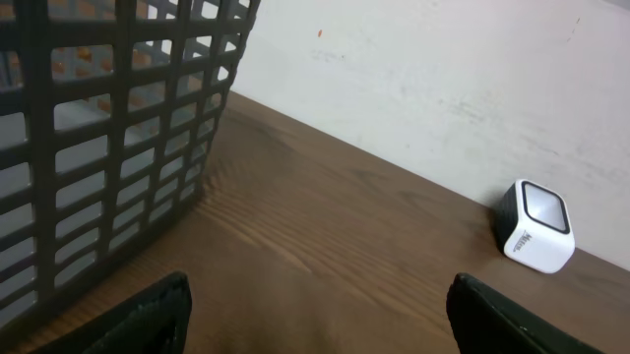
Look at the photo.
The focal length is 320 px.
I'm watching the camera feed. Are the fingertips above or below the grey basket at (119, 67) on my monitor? Below
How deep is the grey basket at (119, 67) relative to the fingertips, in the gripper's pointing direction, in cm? ~7.5 centimeters
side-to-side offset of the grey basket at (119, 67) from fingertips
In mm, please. Left: 86 millimeters
